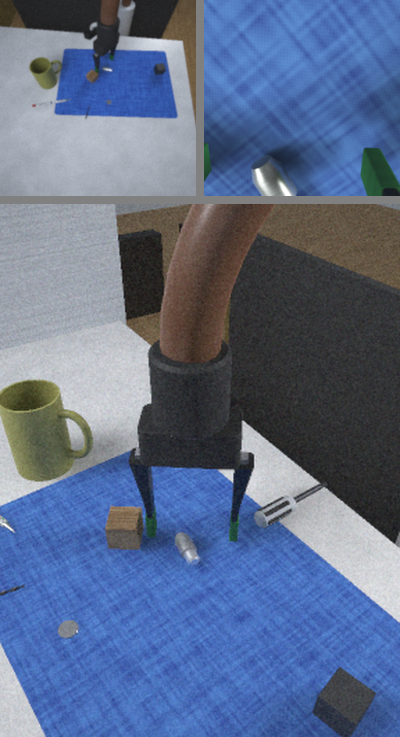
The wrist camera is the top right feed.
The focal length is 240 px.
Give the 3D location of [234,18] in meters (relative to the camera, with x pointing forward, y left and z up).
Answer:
(0.111, 0.032, 0.037)

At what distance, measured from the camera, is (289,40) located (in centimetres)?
11.3

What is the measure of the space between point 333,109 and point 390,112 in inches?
1.15

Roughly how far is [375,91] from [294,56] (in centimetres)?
4.5

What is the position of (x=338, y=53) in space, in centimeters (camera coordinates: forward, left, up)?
(11.5, -1.8, 2.2)

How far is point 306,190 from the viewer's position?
5.44 inches

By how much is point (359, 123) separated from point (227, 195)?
89 millimetres

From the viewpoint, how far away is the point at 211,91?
4.79 inches

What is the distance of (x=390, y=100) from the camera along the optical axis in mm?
121

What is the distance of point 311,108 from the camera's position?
4.85 inches

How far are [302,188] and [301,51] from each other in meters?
0.079

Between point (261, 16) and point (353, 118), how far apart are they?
2.72 inches

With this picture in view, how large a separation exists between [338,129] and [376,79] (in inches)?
1.28

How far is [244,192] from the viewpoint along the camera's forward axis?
14.0cm

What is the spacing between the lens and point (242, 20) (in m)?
0.111

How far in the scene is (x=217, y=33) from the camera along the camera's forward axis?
0.371 ft

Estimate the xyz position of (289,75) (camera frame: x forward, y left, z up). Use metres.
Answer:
(0.118, 0.006, 0.011)

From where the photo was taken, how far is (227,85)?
12.1 centimetres
